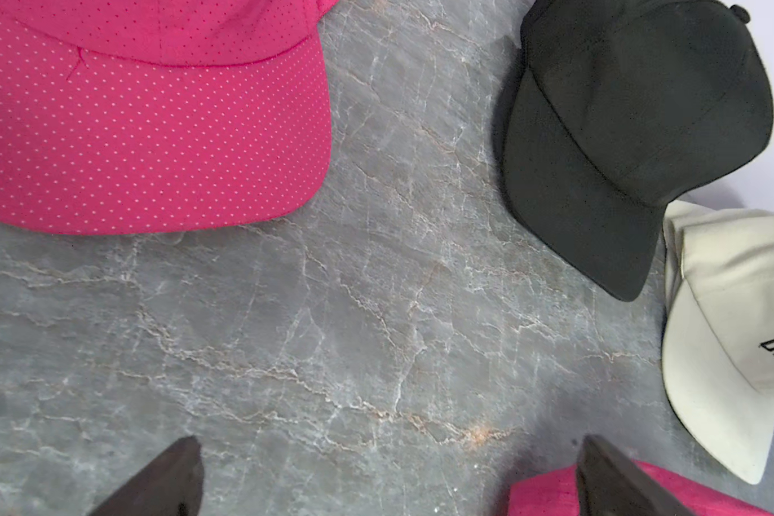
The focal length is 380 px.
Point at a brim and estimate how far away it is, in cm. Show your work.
Location: (727, 415)
Opposite edges: (665, 329), (767, 457)
Size in pixels = √((767 - 665)² + (457 - 329)²) = 164 px
Actual size ≈ 15.8 cm
Distance = focal length · actual size / size in pixels = 380 · 15.8 / 164 = 36.6 cm
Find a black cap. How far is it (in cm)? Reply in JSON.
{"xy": [644, 110], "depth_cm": 26.5}
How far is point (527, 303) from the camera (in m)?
0.280
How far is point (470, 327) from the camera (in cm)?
25.0
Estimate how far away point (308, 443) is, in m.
0.186
